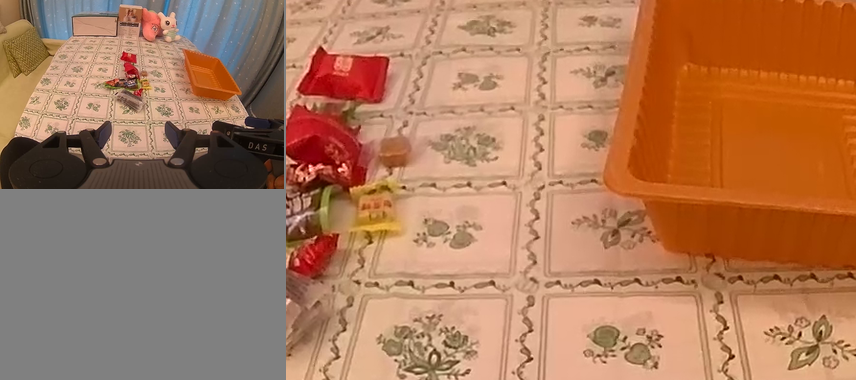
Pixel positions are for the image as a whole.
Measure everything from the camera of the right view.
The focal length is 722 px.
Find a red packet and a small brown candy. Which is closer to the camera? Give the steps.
Red packet: pixel (343, 76), depth ≈ 54.4 cm
Small brown candy: pixel (395, 151), depth ≈ 48.2 cm
Depths: 48.2 < 54.4
Closer to the camera: small brown candy
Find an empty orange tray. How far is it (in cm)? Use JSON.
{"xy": [798, 131], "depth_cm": 47.0}
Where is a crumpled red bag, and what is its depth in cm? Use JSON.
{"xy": [320, 148], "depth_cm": 46.0}
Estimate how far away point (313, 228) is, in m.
0.43
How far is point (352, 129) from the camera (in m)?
0.52
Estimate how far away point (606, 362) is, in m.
0.35
